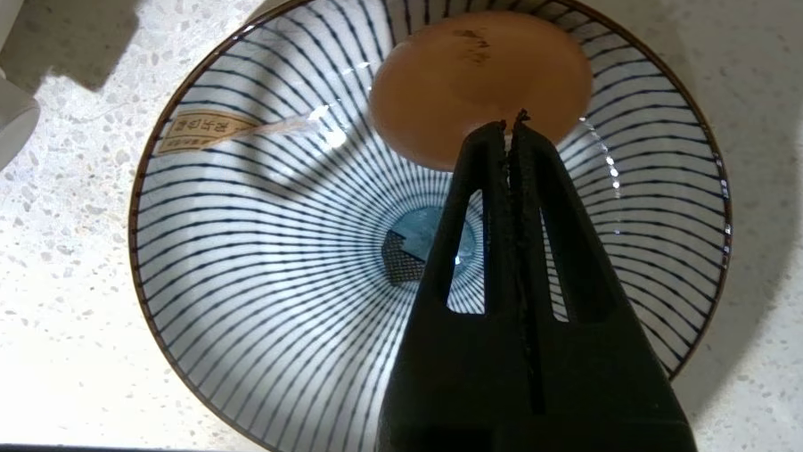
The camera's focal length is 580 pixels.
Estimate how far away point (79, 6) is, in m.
0.173
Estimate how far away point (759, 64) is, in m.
0.188
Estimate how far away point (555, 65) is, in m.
0.140
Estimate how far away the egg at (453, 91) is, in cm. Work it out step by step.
Actual size ≈ 5.6 cm
Opposite edges: (370, 113), (587, 58)
Size in pixels = √((587 - 370)² + (113 - 58)²) = 224 px
Distance from the camera = focal length · actual size / size in pixels = 580 · 5.6 / 224 = 14.5 cm
